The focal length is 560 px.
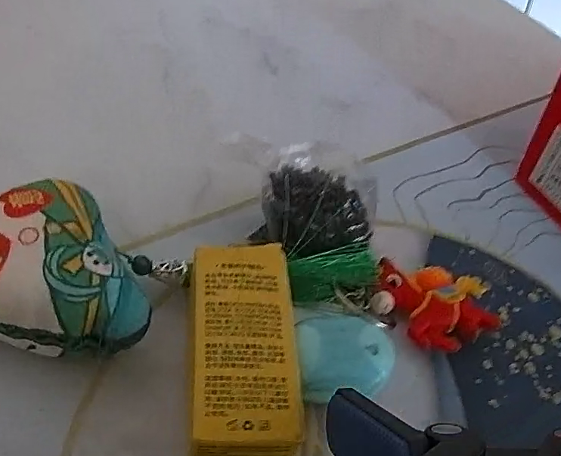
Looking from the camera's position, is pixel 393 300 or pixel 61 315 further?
pixel 393 300

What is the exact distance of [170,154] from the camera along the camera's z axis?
10.38 inches

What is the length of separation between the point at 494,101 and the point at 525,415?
0.228m

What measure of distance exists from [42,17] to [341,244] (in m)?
0.267

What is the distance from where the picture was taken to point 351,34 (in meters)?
0.388

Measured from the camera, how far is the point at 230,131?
0.283 meters

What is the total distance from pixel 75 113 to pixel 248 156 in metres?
0.092

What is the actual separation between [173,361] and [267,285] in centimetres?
4.3

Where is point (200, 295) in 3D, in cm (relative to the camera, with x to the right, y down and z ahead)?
(-2.5, 2.1, 17.4)

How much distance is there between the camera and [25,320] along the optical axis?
15.5cm

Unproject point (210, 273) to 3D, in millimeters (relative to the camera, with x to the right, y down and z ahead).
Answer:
(-22, 14, 181)

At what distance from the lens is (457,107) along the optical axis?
345 millimetres

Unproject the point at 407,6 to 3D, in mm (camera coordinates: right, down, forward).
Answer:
(114, -184, 448)

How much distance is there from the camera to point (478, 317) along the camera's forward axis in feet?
0.696

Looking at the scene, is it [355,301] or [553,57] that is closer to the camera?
[355,301]

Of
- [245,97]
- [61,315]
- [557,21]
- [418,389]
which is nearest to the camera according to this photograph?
[61,315]

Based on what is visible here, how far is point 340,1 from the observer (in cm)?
42.8

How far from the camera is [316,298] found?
0.694 ft

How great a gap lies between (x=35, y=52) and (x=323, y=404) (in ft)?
0.865

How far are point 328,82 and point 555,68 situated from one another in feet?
0.776

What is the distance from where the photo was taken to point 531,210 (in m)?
0.288

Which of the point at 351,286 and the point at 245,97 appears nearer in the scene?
the point at 351,286

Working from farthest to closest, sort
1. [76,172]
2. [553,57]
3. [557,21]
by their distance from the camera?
[557,21] → [553,57] → [76,172]
